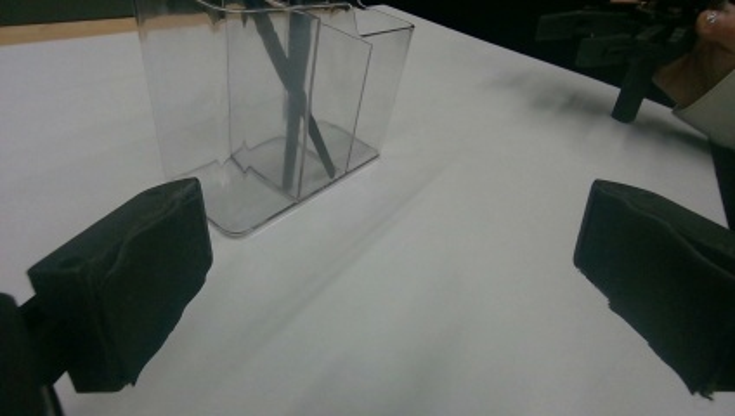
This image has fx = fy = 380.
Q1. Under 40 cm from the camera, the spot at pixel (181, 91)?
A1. yes

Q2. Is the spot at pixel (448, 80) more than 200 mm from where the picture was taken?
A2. yes

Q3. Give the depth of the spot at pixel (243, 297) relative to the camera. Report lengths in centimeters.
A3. ~15.6 cm

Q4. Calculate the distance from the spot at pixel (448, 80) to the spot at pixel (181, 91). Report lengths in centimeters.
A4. ~33.4 cm

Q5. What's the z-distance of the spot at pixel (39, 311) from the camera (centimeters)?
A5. ~5.0 cm

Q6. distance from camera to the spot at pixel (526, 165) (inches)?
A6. ~11.7 in

